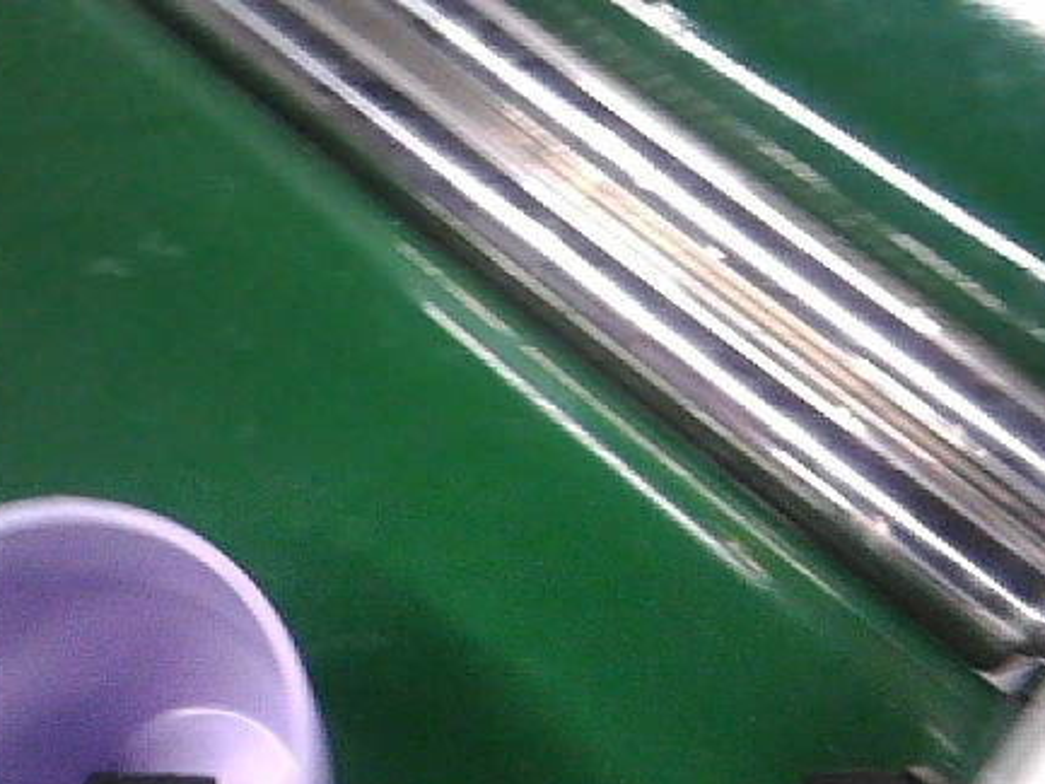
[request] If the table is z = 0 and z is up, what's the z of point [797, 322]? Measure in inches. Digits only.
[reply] 0.0
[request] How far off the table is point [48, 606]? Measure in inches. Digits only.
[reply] 2.8
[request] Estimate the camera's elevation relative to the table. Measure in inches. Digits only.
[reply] 11.2
